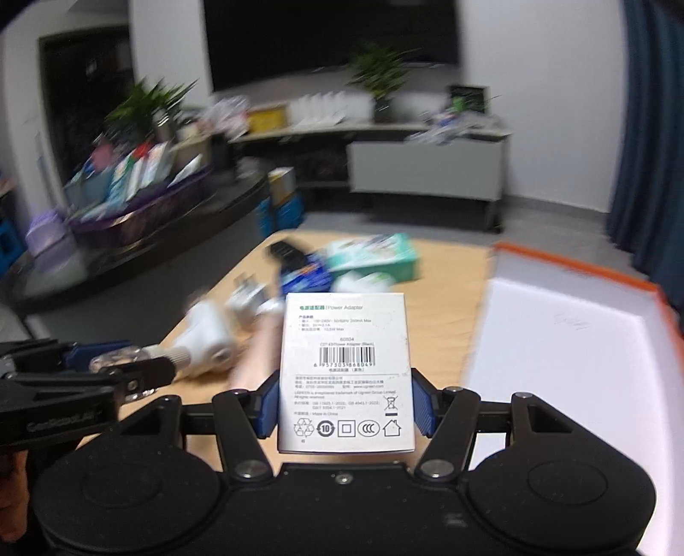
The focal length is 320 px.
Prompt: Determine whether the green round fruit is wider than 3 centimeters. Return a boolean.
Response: No green round fruit in view, so I can't say.

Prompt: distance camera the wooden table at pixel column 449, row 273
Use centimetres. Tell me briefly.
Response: Around 38.7 centimeters.

